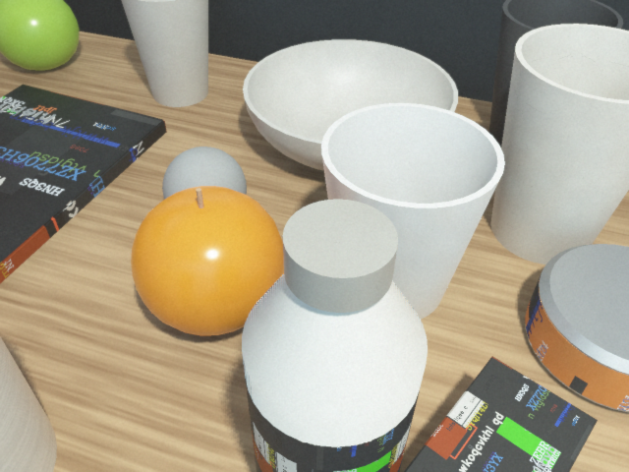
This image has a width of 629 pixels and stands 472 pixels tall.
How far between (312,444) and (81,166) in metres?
0.291

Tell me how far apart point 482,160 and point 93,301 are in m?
0.218

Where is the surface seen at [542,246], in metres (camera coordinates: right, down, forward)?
(0.131, 0.006, 0.332)

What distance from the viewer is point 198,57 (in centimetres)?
44.4

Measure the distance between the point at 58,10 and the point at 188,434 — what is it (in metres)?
0.383

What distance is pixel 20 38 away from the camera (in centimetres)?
46.6

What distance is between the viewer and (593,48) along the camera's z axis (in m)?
0.320

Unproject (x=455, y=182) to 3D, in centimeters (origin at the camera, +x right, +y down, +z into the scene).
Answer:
(7.4, -2.8, 30.2)

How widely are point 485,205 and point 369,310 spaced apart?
0.408ft

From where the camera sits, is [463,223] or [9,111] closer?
[463,223]

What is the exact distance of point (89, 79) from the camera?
0.499 meters

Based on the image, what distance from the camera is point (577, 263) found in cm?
29.4

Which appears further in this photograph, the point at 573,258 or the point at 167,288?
the point at 573,258

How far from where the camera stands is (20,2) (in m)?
0.464

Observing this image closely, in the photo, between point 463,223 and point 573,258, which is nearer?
point 463,223

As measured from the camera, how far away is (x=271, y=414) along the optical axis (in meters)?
0.169

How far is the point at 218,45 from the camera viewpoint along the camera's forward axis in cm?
86.2
